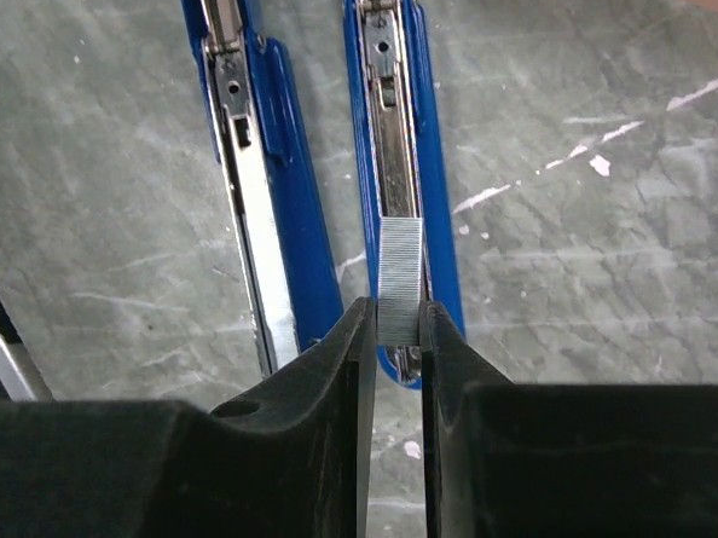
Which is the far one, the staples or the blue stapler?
The blue stapler
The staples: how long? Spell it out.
Four centimetres
